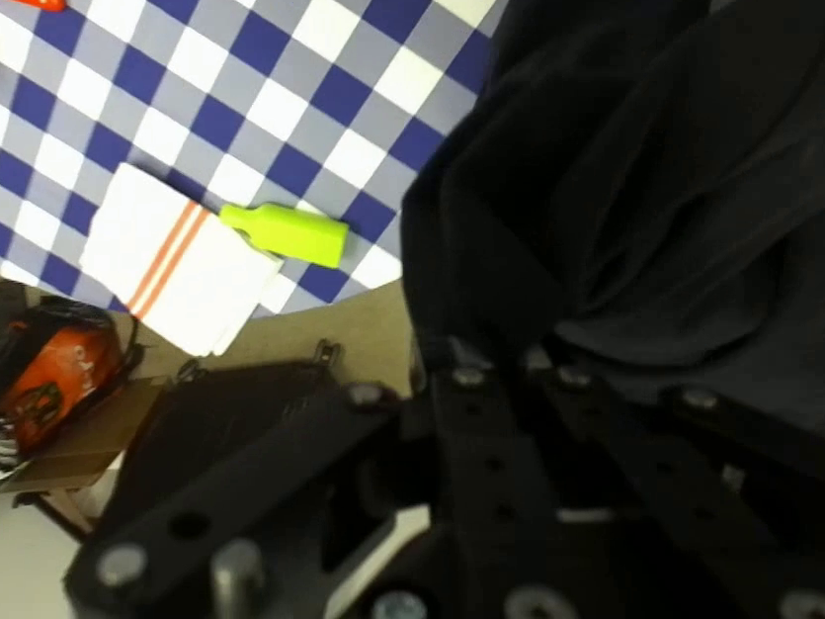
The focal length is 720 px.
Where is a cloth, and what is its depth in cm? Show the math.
Position in the image: (176, 264)
Endpoints: (97, 213), (248, 317)
Span in the image = √((248 − 97)² + (317 − 213)²) = 183 px
Real span ≈ 18.2 cm
Depth = focal length × real span ÷ span in the image = 720 × 18.2 ÷ 183 = 71.6 cm
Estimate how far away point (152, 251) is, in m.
0.711
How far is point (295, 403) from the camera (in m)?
1.511
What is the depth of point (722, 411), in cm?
11.7
